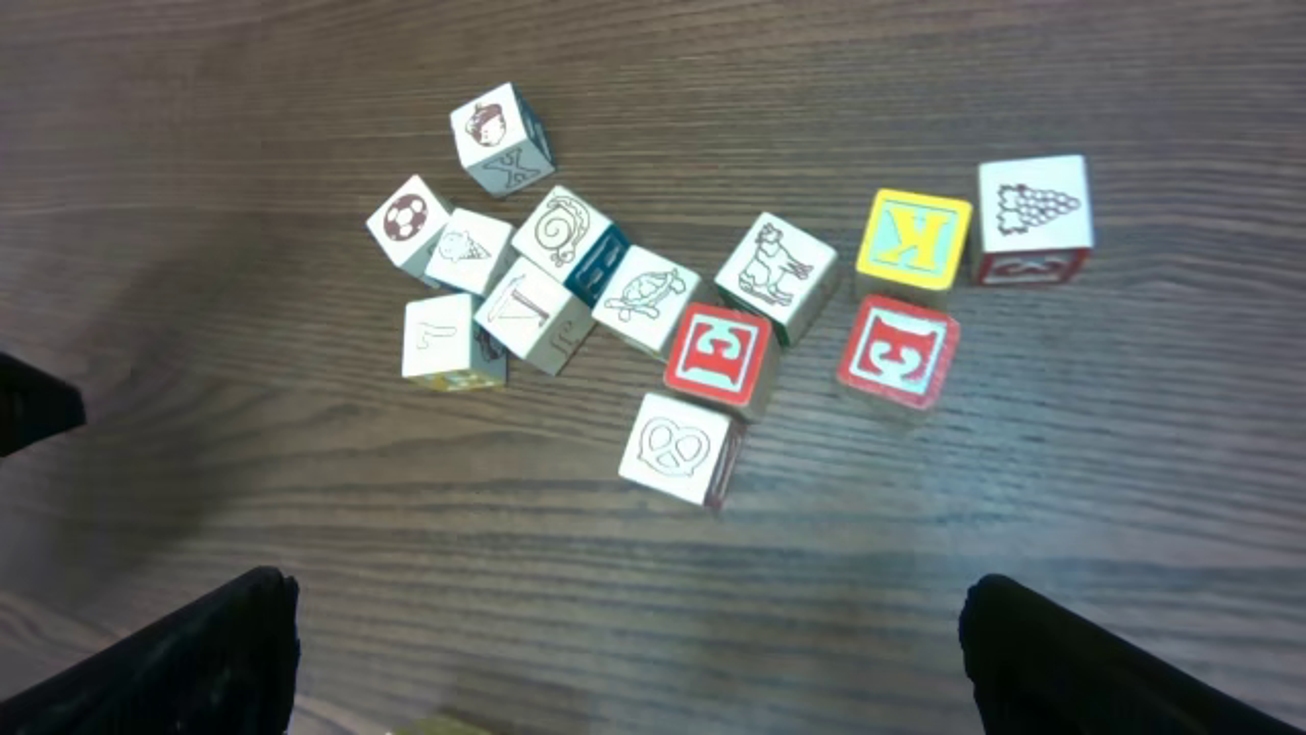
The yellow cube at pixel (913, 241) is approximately 2.9 cm in width.
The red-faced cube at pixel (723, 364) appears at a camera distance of 21.5 cm.
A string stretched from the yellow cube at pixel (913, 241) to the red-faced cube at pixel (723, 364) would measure 7.1 cm.
